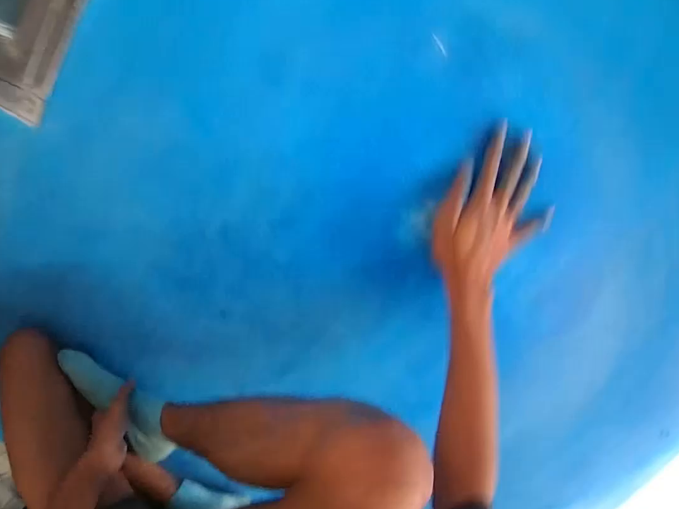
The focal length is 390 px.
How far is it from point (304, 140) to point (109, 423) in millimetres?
442

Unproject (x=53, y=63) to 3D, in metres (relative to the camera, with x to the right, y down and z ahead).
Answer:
(-0.330, -0.253, 0.341)

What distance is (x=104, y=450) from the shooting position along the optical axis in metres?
0.392

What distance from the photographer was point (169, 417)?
45.8cm

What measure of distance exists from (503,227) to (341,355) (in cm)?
25.4

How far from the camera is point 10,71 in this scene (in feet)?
1.089

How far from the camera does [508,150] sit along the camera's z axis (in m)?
0.378

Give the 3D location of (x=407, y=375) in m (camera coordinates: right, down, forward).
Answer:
(0.095, 0.152, 0.485)

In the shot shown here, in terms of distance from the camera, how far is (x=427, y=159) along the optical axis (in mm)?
390

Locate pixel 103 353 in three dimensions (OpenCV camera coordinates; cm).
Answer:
(-36.3, 15.7, 51.0)

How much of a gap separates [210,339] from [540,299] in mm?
441

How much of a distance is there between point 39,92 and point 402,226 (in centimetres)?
47.6

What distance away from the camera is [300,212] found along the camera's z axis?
1.388ft

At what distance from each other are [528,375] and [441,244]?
0.854ft

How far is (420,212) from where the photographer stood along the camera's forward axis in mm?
413

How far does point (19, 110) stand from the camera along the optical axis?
358mm

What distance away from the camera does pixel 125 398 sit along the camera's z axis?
456 millimetres
